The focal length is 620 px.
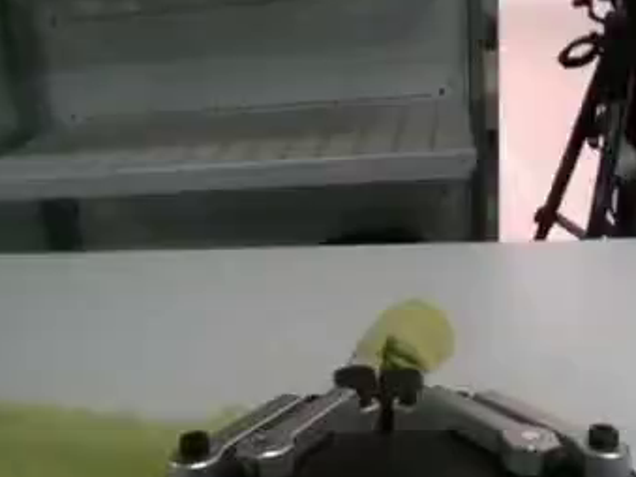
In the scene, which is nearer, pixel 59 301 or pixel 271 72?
pixel 59 301

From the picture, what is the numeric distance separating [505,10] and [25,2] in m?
0.952

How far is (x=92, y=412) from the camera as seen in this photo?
32.5 centimetres

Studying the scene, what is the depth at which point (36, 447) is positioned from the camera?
0.302 metres

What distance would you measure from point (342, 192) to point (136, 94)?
477 mm

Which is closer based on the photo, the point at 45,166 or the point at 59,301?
the point at 59,301

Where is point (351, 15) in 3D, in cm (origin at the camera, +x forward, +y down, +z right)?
(117.7, -41.9, 6.6)

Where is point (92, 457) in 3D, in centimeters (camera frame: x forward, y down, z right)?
(29.1, 10.0, -10.3)

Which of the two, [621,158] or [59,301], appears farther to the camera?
[621,158]

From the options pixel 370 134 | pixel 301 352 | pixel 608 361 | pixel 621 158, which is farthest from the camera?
pixel 370 134

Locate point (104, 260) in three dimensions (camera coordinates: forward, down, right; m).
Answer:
(0.513, 0.018, -0.171)

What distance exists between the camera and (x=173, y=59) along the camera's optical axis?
1282 millimetres

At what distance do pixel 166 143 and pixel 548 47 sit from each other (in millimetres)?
722

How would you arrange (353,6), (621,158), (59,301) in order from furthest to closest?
(353,6) → (621,158) → (59,301)

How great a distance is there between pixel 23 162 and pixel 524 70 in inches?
36.54

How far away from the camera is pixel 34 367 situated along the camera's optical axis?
375 millimetres

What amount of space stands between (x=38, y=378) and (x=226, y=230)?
1001 mm

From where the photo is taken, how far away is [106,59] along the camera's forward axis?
1313mm

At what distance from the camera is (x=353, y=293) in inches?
15.99

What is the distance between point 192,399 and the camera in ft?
1.066

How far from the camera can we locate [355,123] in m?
1.100

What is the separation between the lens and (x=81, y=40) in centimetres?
130.9

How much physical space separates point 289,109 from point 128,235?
476 millimetres
